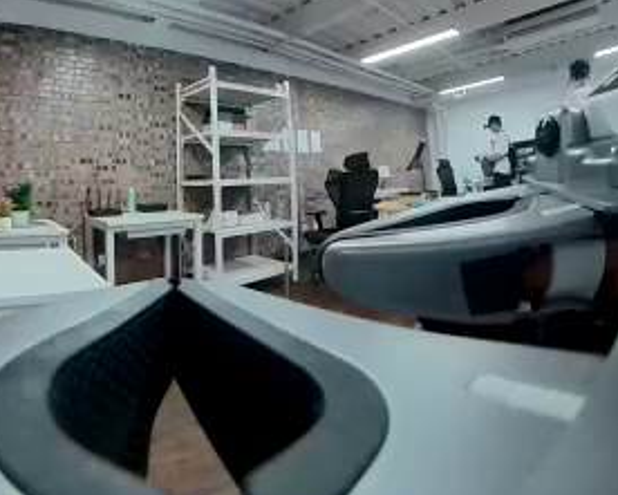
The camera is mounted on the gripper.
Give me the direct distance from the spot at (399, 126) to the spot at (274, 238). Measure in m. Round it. 3.72 metres
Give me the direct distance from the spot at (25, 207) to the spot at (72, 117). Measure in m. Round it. 1.02 metres
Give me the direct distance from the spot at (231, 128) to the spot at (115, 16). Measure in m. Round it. 1.47 metres
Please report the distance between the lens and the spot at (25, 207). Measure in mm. 1417 millimetres
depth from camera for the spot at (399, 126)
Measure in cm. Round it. 622 centimetres
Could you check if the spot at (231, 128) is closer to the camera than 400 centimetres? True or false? True
